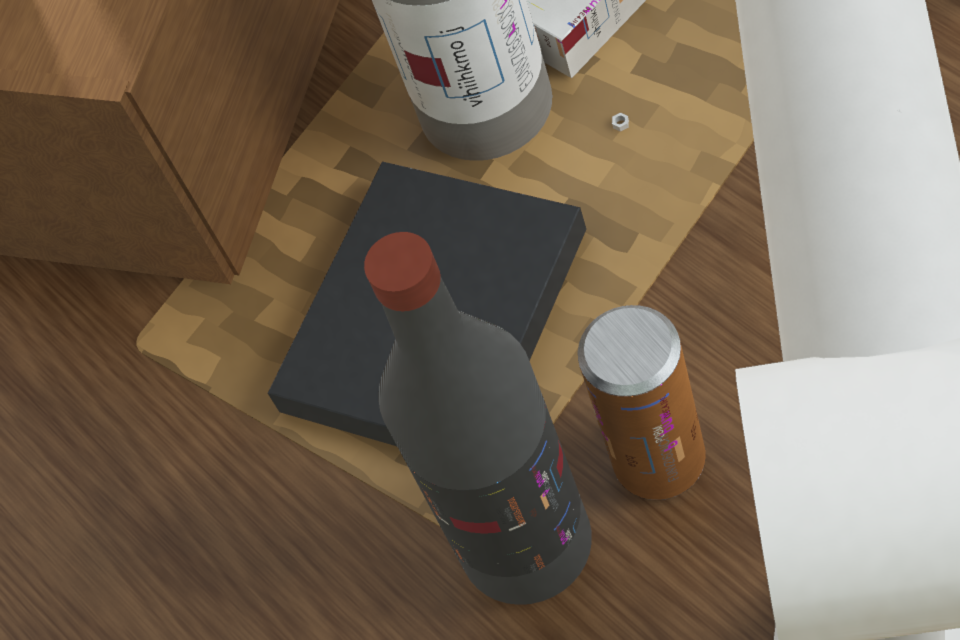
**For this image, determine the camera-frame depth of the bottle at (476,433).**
The camera is separated from the bottle at (476,433) by 0.888 m.

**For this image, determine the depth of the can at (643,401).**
The camera is separated from the can at (643,401) by 0.965 m.

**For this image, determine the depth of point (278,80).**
The camera is separated from point (278,80) by 1.224 m.

